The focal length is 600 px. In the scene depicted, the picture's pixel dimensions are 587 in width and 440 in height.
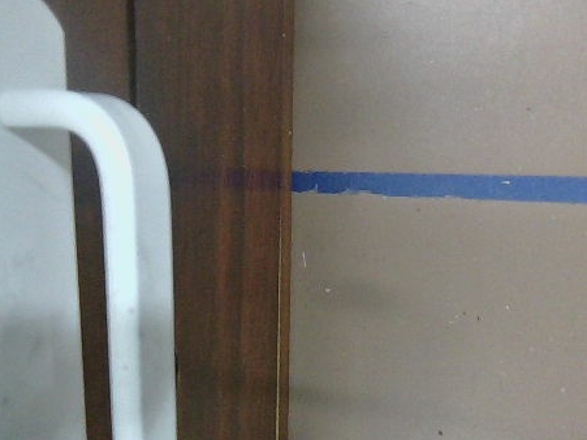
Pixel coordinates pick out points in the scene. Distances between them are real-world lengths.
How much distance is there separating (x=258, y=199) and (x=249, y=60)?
2.09 inches

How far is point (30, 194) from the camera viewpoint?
0.123 metres

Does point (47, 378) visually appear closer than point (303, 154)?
Yes

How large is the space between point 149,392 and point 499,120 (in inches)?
6.98

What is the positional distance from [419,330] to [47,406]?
0.548 feet

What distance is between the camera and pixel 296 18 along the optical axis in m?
0.264

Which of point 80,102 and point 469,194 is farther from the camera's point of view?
point 469,194

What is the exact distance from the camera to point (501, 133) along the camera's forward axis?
0.238 metres

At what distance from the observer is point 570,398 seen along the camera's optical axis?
0.237 meters

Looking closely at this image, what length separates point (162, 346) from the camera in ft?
0.390

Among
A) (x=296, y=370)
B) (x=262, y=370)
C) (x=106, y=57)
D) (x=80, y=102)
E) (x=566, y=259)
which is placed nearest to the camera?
(x=80, y=102)

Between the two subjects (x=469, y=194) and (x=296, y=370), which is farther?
(x=296, y=370)

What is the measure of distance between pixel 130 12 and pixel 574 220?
0.174 metres

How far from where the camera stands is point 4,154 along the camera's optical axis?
117mm

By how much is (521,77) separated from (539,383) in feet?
0.392

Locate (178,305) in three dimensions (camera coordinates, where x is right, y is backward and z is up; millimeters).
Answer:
(-36, -189, -27)

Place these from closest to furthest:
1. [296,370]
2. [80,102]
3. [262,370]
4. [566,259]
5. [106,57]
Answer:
[80,102] < [106,57] < [566,259] < [262,370] < [296,370]

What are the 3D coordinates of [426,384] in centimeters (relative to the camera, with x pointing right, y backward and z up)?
(5.7, -25.9, -7.1)

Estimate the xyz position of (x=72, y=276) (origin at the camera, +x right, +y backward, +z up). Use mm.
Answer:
(-51, -135, -13)

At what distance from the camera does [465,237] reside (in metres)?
0.247

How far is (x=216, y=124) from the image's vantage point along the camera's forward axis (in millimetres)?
206

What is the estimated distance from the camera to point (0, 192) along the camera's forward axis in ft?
0.384

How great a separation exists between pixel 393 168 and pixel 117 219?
0.541 ft
